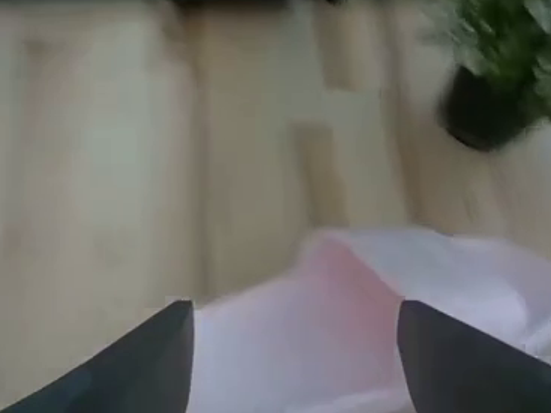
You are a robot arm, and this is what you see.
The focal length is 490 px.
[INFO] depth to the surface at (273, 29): 41 centimetres
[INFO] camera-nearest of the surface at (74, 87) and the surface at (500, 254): The surface at (500, 254)
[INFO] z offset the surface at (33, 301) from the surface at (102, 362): 22 centimetres
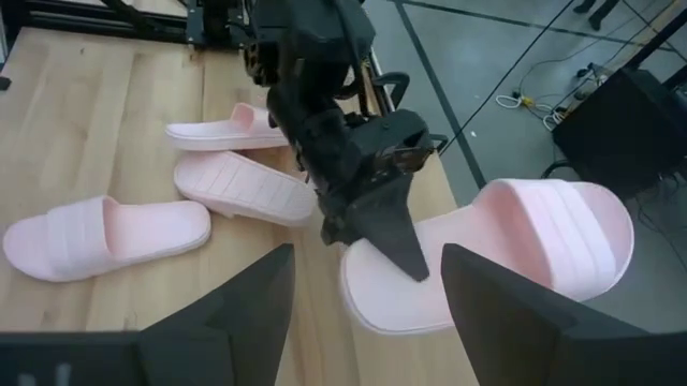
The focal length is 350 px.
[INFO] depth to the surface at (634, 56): 259 centimetres
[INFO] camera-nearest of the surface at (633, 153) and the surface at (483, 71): The surface at (633, 153)
